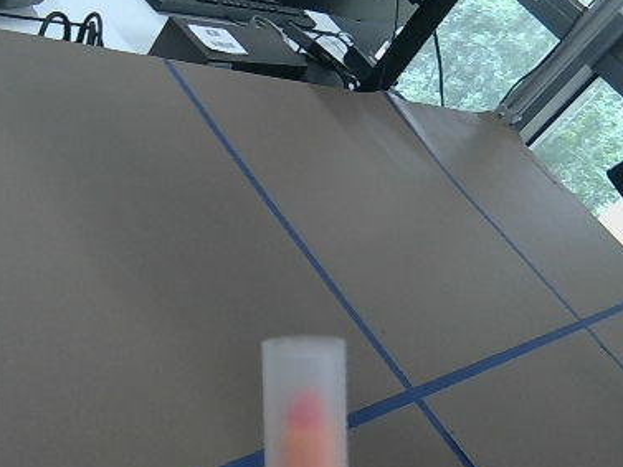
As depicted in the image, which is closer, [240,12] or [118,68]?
[118,68]

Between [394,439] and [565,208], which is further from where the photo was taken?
[565,208]

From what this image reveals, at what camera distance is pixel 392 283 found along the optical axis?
27.52 inches

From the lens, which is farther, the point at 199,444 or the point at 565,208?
the point at 565,208

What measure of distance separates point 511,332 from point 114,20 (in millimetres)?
623

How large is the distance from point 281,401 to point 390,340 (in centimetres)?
49.0

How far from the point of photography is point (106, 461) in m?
0.378

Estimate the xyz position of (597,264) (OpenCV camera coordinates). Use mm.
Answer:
(400, 45, 1111)

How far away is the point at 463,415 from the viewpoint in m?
0.614

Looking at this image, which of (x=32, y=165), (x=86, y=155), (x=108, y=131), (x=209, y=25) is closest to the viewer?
(x=32, y=165)

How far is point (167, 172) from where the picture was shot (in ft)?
1.975

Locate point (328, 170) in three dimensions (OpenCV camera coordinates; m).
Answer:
(0.016, -0.064, 0.786)

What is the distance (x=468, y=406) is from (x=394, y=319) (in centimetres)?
9.3

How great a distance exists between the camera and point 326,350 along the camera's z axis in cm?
14.6

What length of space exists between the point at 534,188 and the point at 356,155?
43.7 cm

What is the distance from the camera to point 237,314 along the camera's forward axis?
1.730ft

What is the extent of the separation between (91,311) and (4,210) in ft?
0.278

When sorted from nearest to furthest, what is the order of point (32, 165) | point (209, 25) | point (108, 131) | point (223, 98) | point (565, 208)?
1. point (32, 165)
2. point (108, 131)
3. point (223, 98)
4. point (209, 25)
5. point (565, 208)

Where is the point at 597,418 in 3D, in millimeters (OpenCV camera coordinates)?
(274, 179, 756)

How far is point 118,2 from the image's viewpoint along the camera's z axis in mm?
1027

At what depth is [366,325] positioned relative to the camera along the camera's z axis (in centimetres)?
61.9

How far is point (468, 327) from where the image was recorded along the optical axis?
2.389 feet

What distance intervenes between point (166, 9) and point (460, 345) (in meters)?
0.668
